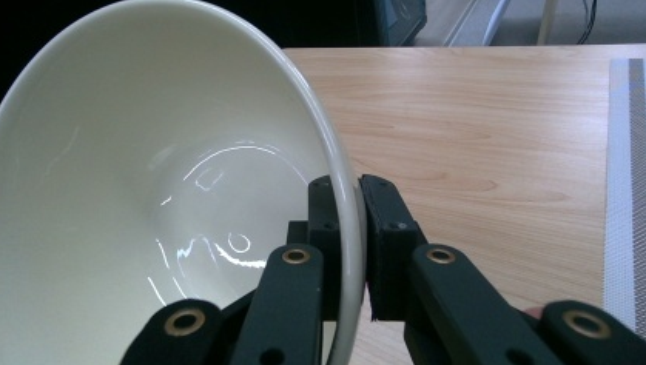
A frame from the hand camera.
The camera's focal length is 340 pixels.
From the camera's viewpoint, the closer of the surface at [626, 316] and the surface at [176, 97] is the surface at [176, 97].
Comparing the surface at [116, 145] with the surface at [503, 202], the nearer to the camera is the surface at [116, 145].
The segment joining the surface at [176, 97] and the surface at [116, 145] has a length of 4.1 cm.
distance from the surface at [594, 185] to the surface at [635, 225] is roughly 4.0 cm
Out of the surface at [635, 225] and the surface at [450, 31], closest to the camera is the surface at [635, 225].
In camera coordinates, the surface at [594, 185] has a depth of 25.8 cm.
